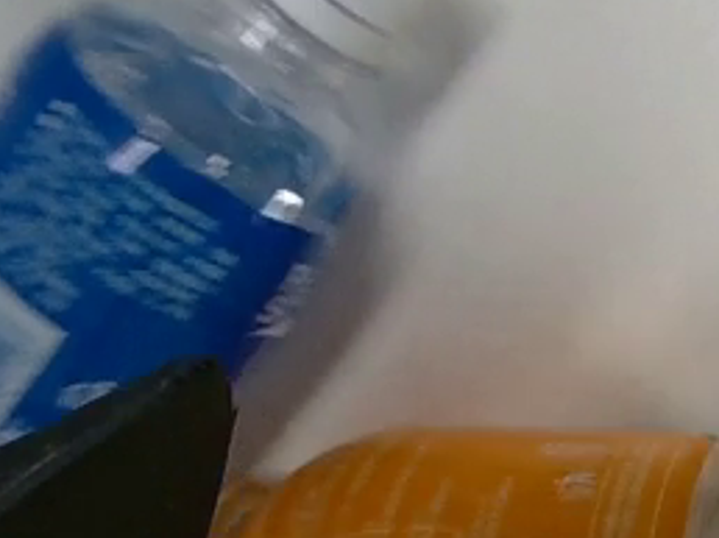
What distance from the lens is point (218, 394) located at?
154mm

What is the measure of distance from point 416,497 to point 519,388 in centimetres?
5.6

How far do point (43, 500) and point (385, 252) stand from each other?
126mm

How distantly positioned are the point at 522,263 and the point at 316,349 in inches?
1.89

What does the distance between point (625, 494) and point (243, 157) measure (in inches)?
3.04

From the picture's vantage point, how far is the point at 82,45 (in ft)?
0.571

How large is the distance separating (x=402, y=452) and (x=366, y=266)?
5.0 centimetres

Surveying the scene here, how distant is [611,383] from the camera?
0.220m

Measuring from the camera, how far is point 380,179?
0.720 ft

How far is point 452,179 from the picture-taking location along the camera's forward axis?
8.49 inches

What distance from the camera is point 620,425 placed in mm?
222

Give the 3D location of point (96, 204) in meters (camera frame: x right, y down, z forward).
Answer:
(-0.038, -0.009, 0.169)

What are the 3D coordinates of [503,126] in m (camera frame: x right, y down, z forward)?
(0.028, -0.027, 0.210)

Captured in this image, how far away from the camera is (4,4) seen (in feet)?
0.751

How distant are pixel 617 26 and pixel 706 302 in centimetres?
5.7

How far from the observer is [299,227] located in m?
0.176

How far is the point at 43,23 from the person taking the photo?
22.8cm

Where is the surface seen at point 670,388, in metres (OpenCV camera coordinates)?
(0.064, 0.025, 0.217)
